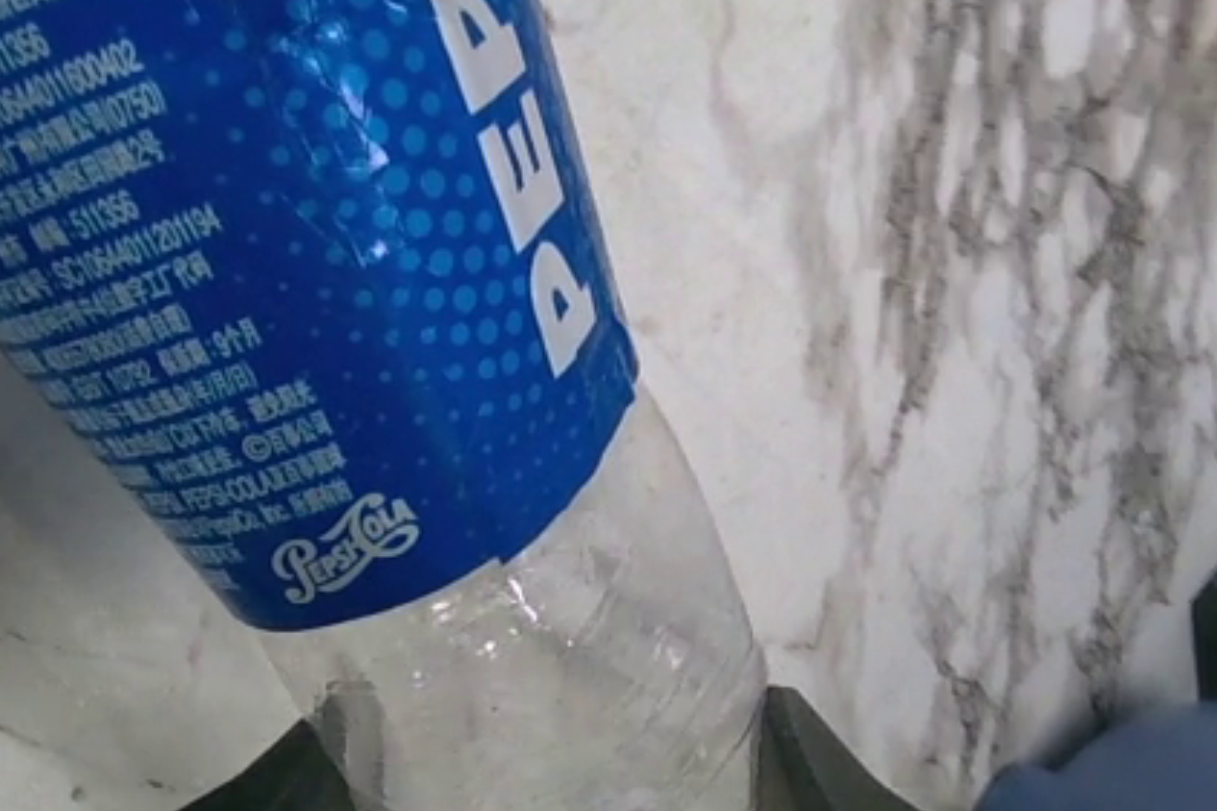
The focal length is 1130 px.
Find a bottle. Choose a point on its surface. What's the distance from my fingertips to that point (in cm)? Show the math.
Where the fingertips would meet: pixel (572, 714), depth ≈ 14.9 cm
Bottle: pixel (220, 131), depth ≈ 7.8 cm
Forward = object depth − fingertip depth = 7.8 − 14.9 = -7.1 cm
Right of the fingertips ≈ -2.1 cm
Down from the fingertips ≈ -4.9 cm
Total distance = √(forward² + right² + down²) = √((-7.1)² + (-2.1)² + (-4.9)²) = 8.9 cm
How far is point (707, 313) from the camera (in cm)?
21.8
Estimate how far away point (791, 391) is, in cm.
24.0
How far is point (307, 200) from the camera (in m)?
0.082
